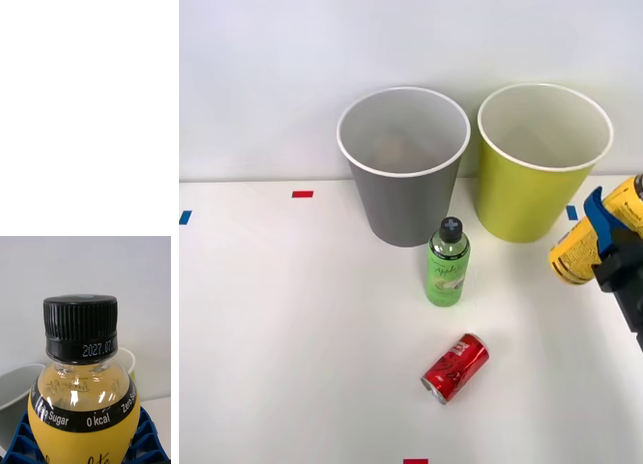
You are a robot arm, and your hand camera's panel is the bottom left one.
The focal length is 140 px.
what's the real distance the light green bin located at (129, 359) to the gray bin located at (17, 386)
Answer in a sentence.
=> The distance of the light green bin located at (129, 359) from the gray bin located at (17, 386) is about 327 millimeters.
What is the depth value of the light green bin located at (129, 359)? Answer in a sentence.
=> The light green bin located at (129, 359) is at a depth of 330 millimeters.
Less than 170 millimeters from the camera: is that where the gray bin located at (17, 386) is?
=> Nope
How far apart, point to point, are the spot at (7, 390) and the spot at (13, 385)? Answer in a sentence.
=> Taking depth into account, the spot at (7, 390) and the spot at (13, 385) are 22 millimeters apart.
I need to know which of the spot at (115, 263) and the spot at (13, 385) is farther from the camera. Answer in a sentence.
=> Seen from the camera, of the spot at (115, 263) and the spot at (13, 385) the further one is the spot at (13, 385).
